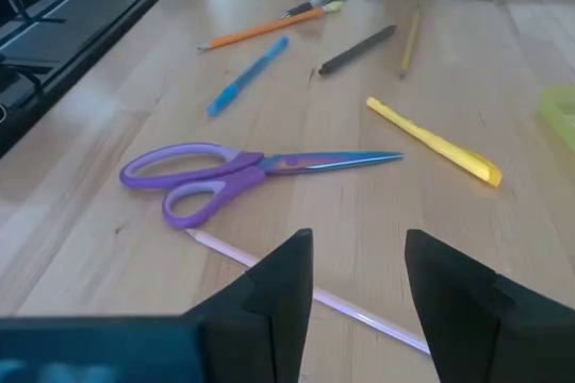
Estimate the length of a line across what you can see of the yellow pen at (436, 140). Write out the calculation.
Real size ~ 13.6 cm
Edge pixels: (367, 99), (500, 179)
Size in pixels = sqrt((500 - 367)**2 + (179 - 99)**2) = 155 px
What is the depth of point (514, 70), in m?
0.37
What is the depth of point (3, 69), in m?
0.32
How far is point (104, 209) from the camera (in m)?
0.24
